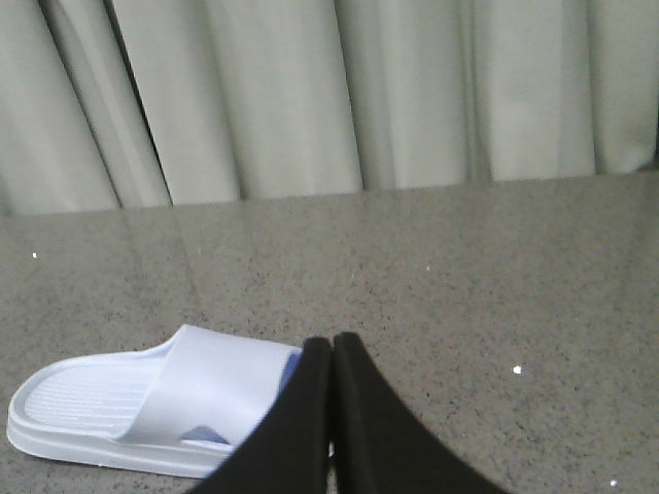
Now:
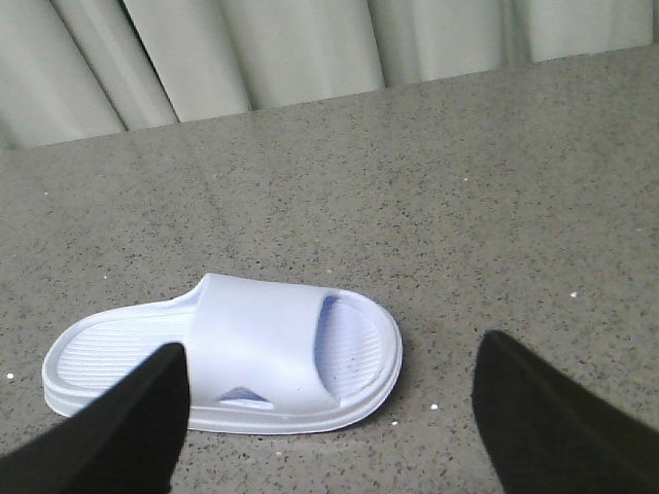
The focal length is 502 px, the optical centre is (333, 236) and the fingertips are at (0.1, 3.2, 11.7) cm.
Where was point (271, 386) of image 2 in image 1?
[233, 426]
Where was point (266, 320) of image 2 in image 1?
[234, 367]
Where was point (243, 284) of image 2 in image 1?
[215, 337]
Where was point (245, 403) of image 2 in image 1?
[206, 444]
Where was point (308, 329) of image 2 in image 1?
[272, 379]
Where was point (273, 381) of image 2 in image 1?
[236, 421]
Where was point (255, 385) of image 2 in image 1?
[219, 425]
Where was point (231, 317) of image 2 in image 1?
[201, 362]
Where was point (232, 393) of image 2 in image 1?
[194, 432]
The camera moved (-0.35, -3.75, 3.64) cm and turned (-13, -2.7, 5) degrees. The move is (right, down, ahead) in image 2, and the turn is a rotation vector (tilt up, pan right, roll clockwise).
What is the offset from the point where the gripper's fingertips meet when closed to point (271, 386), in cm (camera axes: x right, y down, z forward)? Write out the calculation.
In image 1: (233, 426)
Lens distortion: small
With the camera's turn undone = (233, 426) rotated by (13, 2.7, -5) degrees = (273, 310)
Disparity in y = 310 − 386 = -76 px
Pixels from centre = 310 − 236 = 74 px
Depth = (focal length × move down − pixels from centre × move ahead) ÷ disparity = (502 × (-3.75) − 74 × 3.64) ÷ (-76) = (-1882.5 − 269.36) ÷ (-76) = -2151.86 ÷ (-76) = 28.3 cm
Right of the camera = (x − centre x) × depth ÷ focal length = (271 − 333) × 28.3 ÷ 502 = -3.5 cm
Down from the camera = (y − centre y) × depth ÷ focal length = (386 − 236) × 28.3 ÷ 502 = 8.5 cm
From the fingertips = (right, down, depth) − fingertips = (-3.5, 8.5, 28.3) − (0.1, 3.2, 11.7) = (-3.6, 5.3, 16.6) cm
Between the fingers? no
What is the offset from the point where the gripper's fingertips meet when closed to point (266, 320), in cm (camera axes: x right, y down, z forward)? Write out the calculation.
In image 1: (234, 367)
Lens distortion: small
With the camera's turn undone = (234, 367) rotated by (13, 2.7, -5) degrees = (268, 257)
Disparity in y = 257 − 320 = -63 px
Pixels from centre = 257 − 236 = 21 px
Depth = (focal length × move down − pixels from centre × move ahead) ÷ disparity = (502 × (-3.75) − 21 × 3.64) ÷ (-63) = (-1882.5 − 76.44) ÷ (-63) = -1958.94 ÷ (-63) = 31.1 cm
Right of the camera = (x − centre x) × depth ÷ focal length = (266 − 333) × 31.1 ÷ 502 = -4.2 cm
Down from the camera = (y − centre y) × depth ÷ focal length = (320 − 236) × 31.1 ÷ 502 = 5.2 cm
From the fingertips = (right, down, depth) − fingertips = (-4.2, 5.2, 31.1) − (0.1, 3.2, 11.7) = (-4.3, 2.0, 19.4) cm
Between the fingers? no
